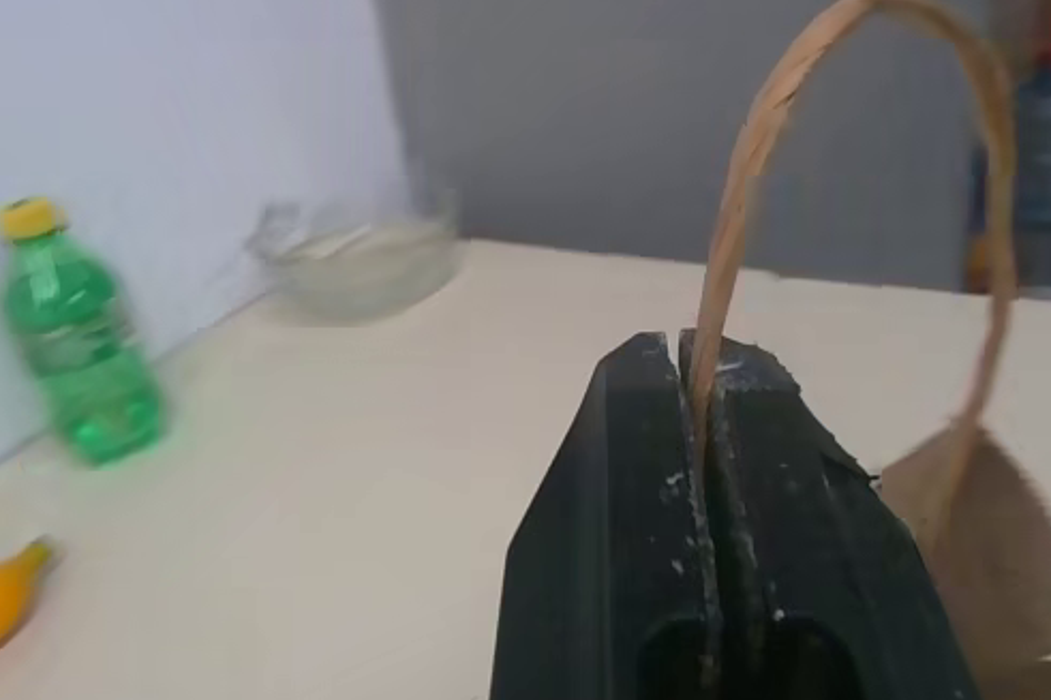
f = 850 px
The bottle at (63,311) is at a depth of 470 millimetres.
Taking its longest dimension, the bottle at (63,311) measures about 160 millimetres.
